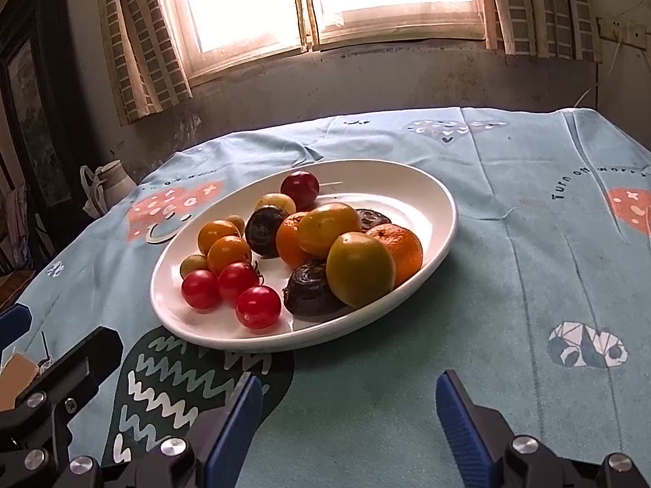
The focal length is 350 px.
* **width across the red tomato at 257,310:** 0.029m.
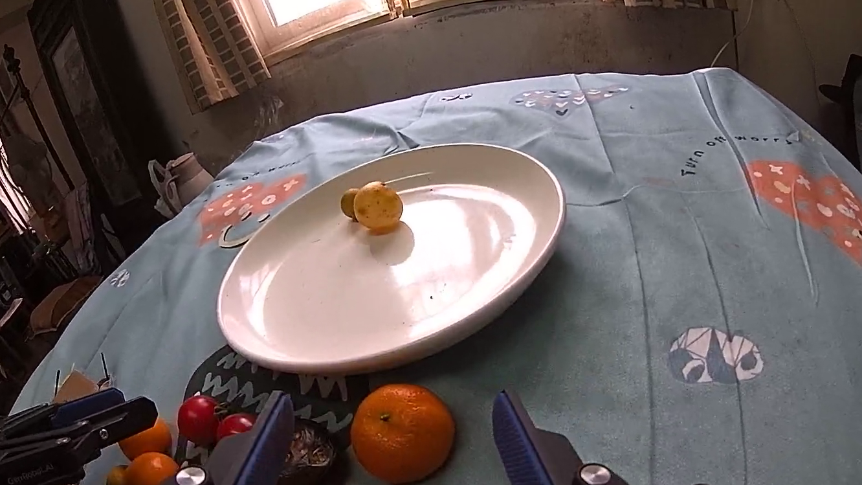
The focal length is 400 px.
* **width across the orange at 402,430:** 0.043m.
